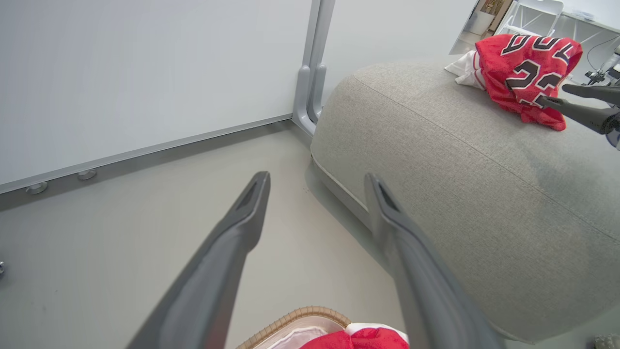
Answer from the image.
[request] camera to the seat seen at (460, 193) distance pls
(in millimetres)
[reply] 358 mm
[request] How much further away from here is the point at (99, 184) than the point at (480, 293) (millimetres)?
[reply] 210 mm
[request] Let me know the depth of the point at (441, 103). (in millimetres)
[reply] 404 mm
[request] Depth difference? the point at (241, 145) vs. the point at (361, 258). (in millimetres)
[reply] 222 mm
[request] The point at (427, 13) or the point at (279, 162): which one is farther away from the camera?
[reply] the point at (427, 13)
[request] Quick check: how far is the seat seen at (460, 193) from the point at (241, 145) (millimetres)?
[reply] 654 mm
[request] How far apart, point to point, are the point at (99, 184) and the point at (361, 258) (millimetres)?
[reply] 692 mm
